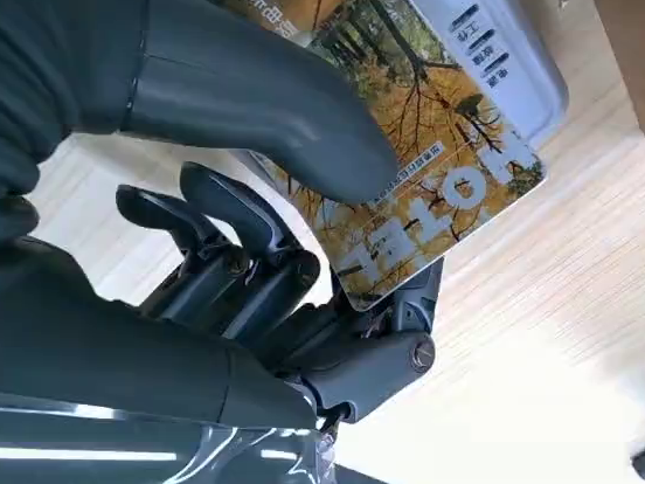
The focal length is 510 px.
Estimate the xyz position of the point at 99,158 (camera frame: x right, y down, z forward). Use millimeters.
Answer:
(-69, -26, 168)

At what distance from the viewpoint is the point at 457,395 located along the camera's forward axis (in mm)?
271

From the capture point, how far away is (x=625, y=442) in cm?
34.4

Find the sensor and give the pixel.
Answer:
(499,49)

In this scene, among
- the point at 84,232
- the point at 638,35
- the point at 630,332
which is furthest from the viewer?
the point at 630,332

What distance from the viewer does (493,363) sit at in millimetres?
255

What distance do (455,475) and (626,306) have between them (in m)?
0.174

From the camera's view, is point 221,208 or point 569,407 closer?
point 221,208

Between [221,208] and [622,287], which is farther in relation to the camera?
[622,287]

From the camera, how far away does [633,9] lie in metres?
0.128

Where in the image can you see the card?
(407, 178)

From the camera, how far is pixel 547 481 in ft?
1.212

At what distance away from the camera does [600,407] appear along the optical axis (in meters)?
0.304

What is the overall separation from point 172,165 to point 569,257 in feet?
0.550

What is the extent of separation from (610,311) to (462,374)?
0.272 ft

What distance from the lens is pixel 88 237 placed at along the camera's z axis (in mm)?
187

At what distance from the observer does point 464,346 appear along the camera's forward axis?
0.797ft

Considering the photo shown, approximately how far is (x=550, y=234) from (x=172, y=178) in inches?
5.93

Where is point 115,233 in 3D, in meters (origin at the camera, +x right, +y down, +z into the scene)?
(-0.072, -0.003, 0.187)
